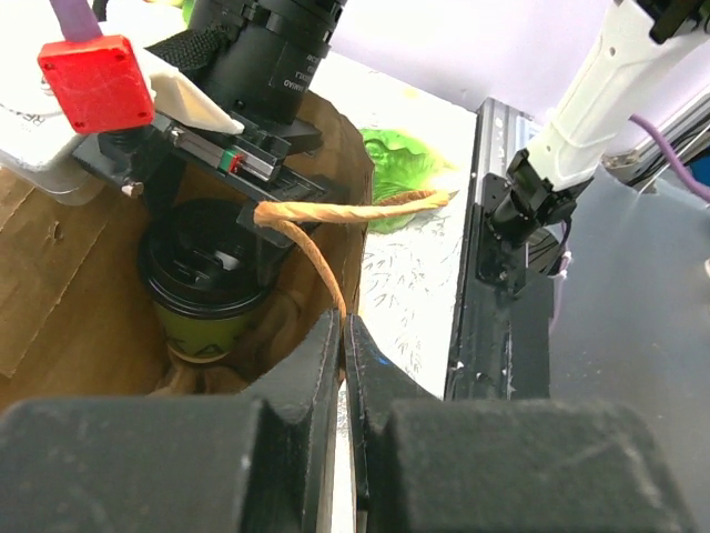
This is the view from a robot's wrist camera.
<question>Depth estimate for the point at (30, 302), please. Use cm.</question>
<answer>around 20.6 cm</answer>
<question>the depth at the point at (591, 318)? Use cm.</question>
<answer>around 58.8 cm</answer>
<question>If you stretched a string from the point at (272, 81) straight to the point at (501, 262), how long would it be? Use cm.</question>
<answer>around 47.6 cm</answer>
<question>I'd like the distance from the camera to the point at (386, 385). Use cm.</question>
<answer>around 8.4 cm</answer>
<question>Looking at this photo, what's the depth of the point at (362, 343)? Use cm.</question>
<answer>around 11.1 cm</answer>
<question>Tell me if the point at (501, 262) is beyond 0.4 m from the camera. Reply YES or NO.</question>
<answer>YES</answer>
